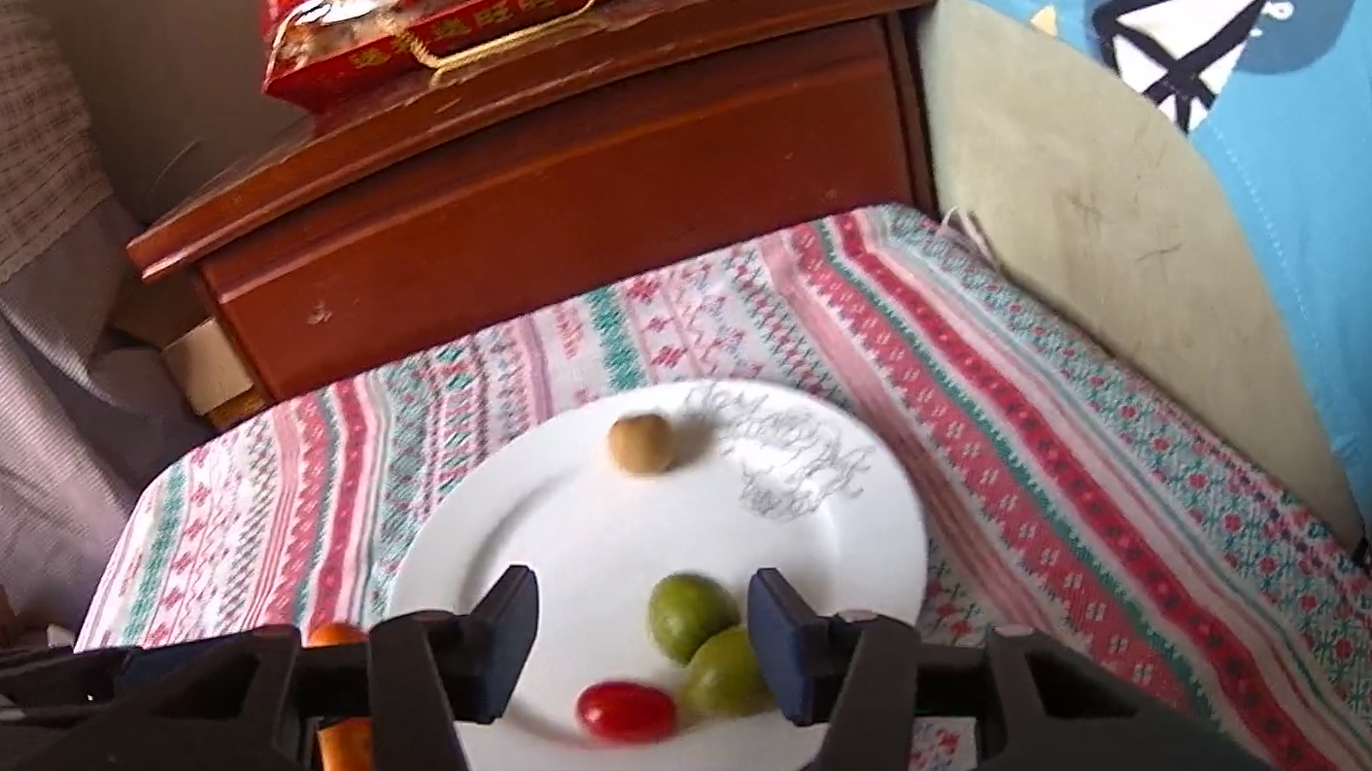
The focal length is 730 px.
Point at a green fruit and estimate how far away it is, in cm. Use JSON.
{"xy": [689, 608], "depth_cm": 21.4}
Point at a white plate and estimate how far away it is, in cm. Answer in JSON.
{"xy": [786, 486], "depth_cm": 27.8}
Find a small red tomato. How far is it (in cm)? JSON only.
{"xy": [613, 709], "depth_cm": 20.4}
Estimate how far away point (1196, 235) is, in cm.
20.4
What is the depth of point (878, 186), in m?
0.411
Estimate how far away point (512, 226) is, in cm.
39.3
